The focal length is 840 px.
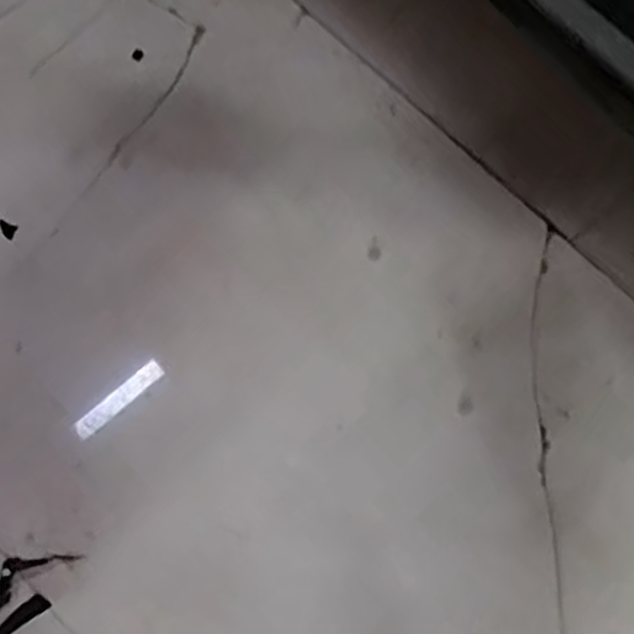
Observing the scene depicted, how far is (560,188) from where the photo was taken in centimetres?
55.7

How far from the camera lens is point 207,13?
0.602 m

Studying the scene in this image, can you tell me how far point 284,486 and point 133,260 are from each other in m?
0.172

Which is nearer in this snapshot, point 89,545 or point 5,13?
point 89,545

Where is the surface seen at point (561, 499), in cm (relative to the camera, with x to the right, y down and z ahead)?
(14.6, 10.8, 49.0)

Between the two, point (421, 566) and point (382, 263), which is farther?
point (382, 263)

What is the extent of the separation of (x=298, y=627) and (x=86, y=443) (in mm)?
162

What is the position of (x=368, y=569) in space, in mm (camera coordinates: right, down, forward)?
(29, 144, 469)

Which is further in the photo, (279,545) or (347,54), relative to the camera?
(347,54)

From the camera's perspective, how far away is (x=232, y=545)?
1.547ft

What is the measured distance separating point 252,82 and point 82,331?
207 mm

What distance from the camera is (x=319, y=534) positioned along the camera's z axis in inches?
18.72

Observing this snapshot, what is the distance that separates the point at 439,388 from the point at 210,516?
159 millimetres

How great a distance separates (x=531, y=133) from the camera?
1.831 feet

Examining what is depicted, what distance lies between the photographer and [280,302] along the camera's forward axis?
525mm

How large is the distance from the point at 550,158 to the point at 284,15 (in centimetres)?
20.9

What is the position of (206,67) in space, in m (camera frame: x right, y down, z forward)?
(-0.075, -0.168, 0.588)

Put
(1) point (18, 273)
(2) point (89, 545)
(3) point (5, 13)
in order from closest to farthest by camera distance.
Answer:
(2) point (89, 545) → (1) point (18, 273) → (3) point (5, 13)

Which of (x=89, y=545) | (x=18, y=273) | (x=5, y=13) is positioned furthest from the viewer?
(x=5, y=13)

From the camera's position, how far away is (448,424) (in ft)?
1.653

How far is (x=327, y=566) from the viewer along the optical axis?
46.9 cm

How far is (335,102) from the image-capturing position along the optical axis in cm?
58.2

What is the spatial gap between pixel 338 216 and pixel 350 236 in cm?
1.6
